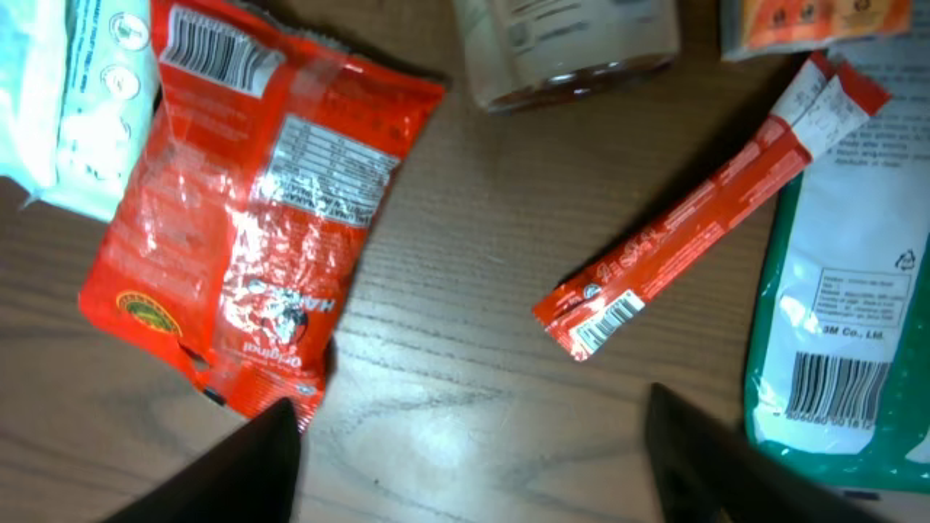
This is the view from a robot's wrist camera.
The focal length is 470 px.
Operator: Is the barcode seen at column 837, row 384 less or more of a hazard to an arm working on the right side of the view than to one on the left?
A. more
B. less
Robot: A.
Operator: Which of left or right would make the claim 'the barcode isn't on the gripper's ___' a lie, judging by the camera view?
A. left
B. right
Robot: B.
